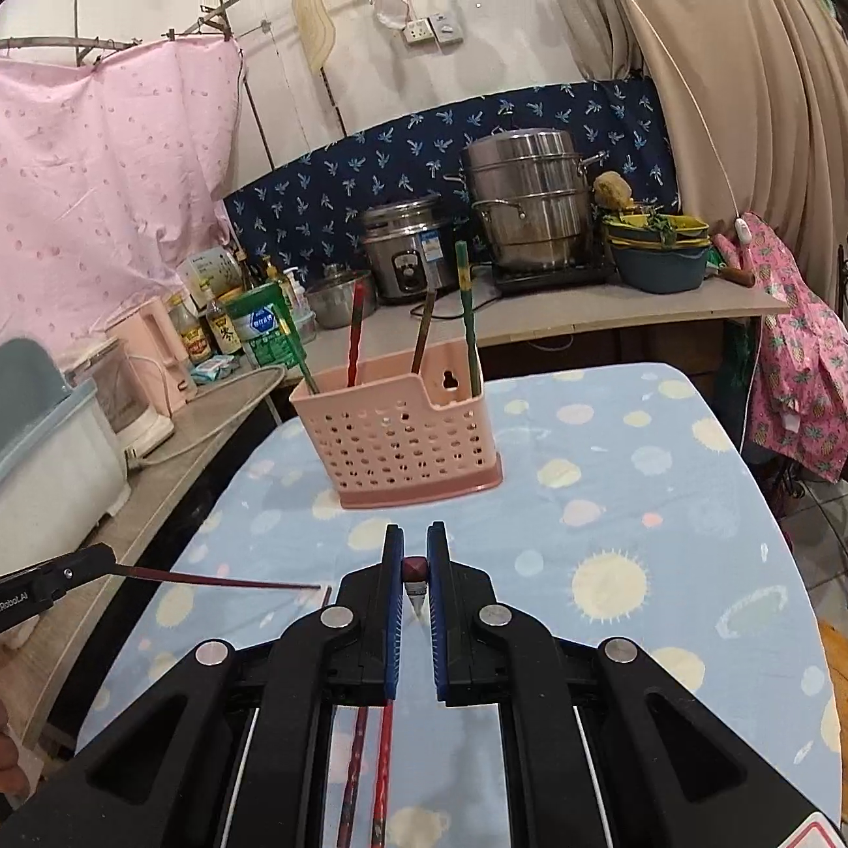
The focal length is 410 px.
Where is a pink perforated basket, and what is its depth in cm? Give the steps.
Location: (401, 437)
Opposite edges: (316, 450), (486, 410)
Size in the image = sqrt((486 - 316)^2 + (450 - 410)^2) = 175 px
Actual size: about 18.2 cm
Distance = focal length * actual size / size in the image = 410 * 18.2 / 175 = 42.6 cm
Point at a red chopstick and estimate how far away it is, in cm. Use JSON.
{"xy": [354, 340], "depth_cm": 35.4}
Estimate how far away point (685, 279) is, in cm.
64.5
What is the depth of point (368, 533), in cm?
41.4
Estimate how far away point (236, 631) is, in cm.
34.4
